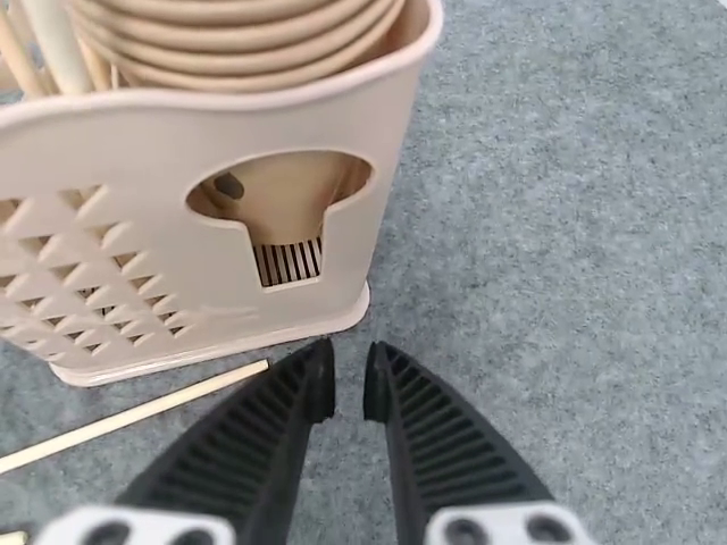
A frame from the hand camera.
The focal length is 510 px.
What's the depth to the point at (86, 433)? 8.5 in
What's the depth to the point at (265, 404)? 4.3 in
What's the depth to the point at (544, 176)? 11.8 in
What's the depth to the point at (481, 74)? 13.1 in
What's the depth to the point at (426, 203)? 11.1 in
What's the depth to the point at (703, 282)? 10.8 in
